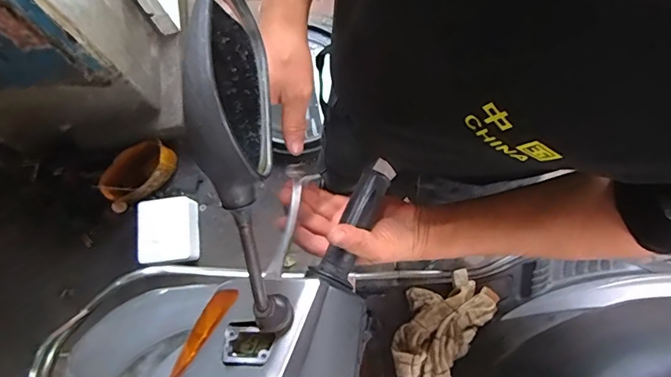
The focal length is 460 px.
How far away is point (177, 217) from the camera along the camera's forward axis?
145.8 cm

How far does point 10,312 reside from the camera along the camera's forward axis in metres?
1.438

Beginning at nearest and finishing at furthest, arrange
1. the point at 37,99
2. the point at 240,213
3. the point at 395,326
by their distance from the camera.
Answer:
the point at 240,213 → the point at 395,326 → the point at 37,99

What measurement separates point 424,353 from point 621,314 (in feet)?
1.360

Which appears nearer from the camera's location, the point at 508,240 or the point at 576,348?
the point at 508,240

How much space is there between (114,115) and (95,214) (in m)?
0.358

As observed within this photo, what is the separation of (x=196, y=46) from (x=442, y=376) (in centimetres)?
91.6

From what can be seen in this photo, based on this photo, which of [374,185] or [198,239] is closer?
[374,185]

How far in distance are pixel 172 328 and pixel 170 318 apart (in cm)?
3.3

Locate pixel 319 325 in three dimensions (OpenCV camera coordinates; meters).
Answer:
(-0.013, 0.115, 0.386)

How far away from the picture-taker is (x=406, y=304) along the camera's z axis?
1.056 metres

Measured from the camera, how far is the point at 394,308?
1.062m

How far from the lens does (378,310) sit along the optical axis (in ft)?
3.500

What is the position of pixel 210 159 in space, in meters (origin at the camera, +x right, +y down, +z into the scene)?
(-0.074, -0.017, 0.274)

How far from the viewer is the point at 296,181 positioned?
18.93 inches

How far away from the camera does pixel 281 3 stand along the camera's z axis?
402 mm

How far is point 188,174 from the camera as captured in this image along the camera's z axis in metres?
1.508

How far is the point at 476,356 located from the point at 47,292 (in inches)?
50.91

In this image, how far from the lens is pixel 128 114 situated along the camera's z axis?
1.319 meters

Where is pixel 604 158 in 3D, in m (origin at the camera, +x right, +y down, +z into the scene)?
(0.216, -0.024, 0.356)

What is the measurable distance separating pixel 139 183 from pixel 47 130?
0.975 ft

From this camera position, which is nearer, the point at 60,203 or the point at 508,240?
the point at 508,240

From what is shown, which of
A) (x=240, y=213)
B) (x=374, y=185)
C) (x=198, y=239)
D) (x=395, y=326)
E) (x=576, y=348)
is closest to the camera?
(x=240, y=213)
